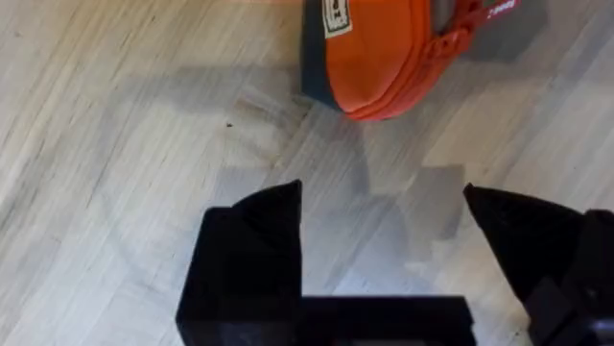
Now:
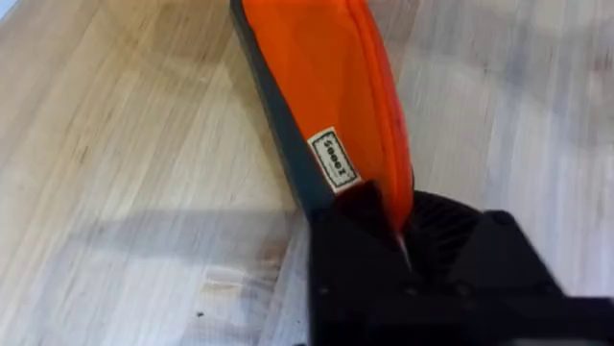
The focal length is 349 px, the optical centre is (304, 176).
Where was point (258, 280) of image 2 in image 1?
[287, 111]
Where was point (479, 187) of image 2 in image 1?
[536, 88]
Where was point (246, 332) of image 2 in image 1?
[266, 154]
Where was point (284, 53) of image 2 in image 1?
out of view
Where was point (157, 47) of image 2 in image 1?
out of view
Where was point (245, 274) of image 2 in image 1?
[275, 102]
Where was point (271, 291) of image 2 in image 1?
[297, 126]
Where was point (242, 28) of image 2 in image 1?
out of view
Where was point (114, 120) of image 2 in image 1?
out of view
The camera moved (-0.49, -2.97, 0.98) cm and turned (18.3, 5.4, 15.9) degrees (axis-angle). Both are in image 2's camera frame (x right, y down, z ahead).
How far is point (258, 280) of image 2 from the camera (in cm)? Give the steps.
In image 1: (287, 111)
Lens distortion: small
Corrected for the turn = (287, 111) rotated by (-18.3, -5.4, -15.9) degrees = (252, 234)
Disparity in y = 234 − 280 = -46 px
Pixels from centre = 234 − 176 = 58 px
Depth = (focal length × move down − pixels from centre × move ahead) ÷ disparity = (349 × (-2.97) − 58 × 0.98) ÷ (-46) = (-1036.53 − 56.84) ÷ (-46) = -1093.37 ÷ (-46) = 23.8 cm
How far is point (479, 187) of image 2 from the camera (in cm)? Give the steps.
In image 1: (536, 88)
Lens distortion: small
Corrected for the turn = (536, 88) rotated by (-18.3, -5.4, -15.9) degrees = (467, 152)
Disparity in y = 152 − 187 = -35 px
Pixels from centre = 152 − 176 = -24 px
Depth = (focal length × move down − pixels from centre × move ahead) ÷ disparity = (349 × (-2.97) − (-24) × 0.98) ÷ (-35) = (-1036.53 − (-23.52)) ÷ (-35) = -1013.01 ÷ (-35) = 28.9 cm
